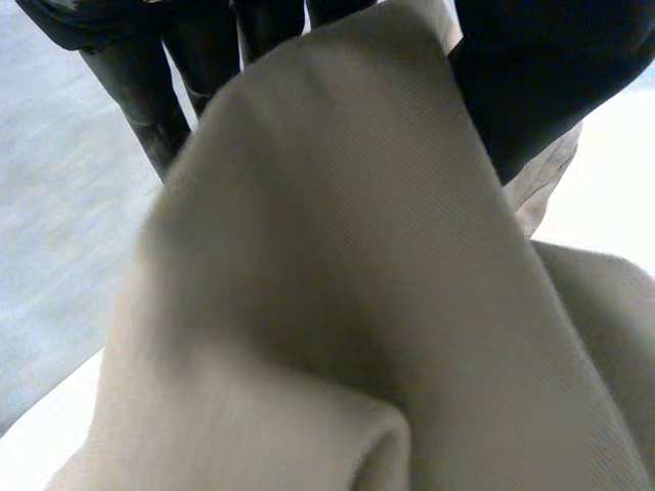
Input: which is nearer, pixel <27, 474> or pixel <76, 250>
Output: pixel <27, 474>
